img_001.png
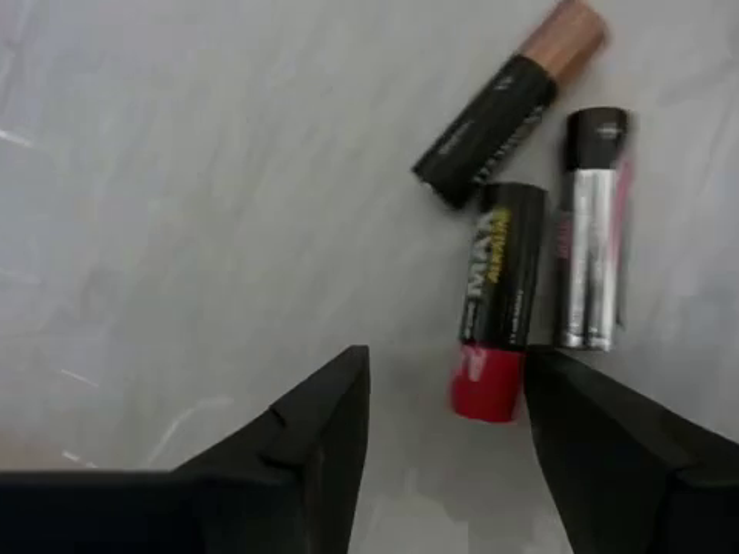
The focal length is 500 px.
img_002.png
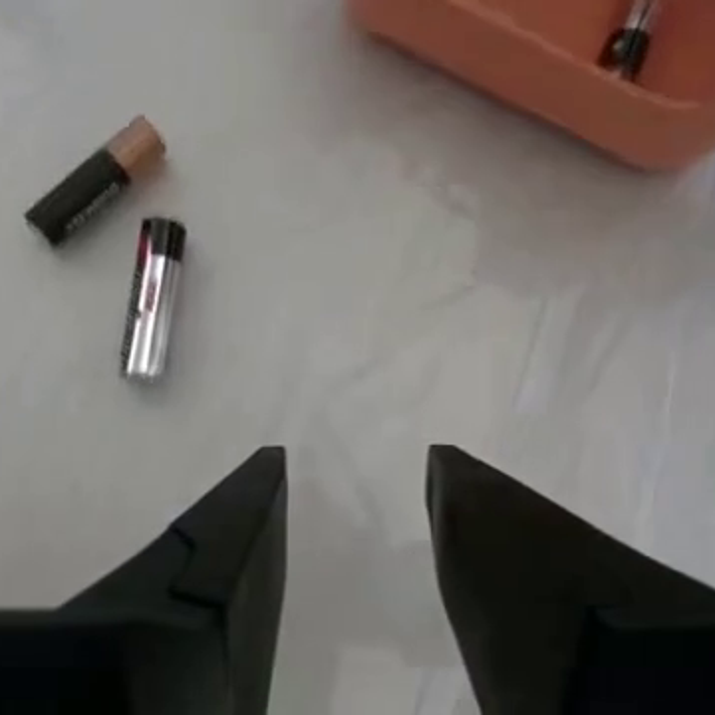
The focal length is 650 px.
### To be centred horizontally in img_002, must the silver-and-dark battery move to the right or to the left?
right

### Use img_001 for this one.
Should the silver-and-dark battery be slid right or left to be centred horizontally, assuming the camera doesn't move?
left

